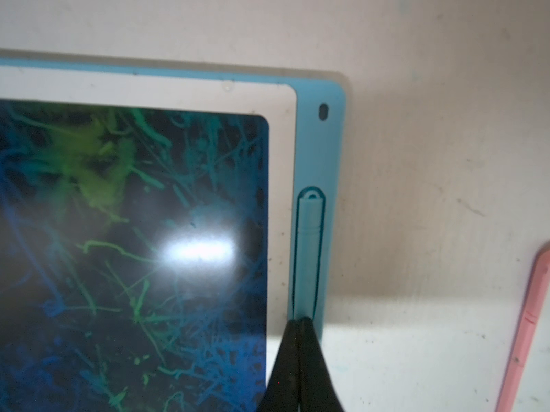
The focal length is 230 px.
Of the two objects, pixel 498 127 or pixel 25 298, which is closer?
pixel 498 127

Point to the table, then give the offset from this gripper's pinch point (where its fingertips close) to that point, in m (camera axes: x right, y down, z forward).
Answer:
(461, 142), offset (0.058, -0.071, -0.018)

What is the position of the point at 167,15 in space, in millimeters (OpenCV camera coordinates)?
(-32, -53, 71)

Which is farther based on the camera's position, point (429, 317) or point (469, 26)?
point (429, 317)

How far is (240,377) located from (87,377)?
68mm

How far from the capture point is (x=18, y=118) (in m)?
0.080

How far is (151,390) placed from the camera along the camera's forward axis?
0.370 feet

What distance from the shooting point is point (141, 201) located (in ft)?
0.284

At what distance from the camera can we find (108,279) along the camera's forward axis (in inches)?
3.78

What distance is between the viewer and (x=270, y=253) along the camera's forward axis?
0.092 m

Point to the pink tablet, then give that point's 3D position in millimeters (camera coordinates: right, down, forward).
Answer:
[539, 303], at (114, 39, 91)

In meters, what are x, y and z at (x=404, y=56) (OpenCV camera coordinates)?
(0.042, -0.045, 0.071)

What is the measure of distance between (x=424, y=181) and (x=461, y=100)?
0.091ft

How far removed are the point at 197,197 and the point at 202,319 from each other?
5.0 centimetres

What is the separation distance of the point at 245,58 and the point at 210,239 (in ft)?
0.195

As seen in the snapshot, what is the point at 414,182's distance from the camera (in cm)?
8.2

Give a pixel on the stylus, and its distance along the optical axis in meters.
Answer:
(309, 245), 0.090 meters

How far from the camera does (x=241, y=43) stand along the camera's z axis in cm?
7.2

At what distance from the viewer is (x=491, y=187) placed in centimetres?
8.1
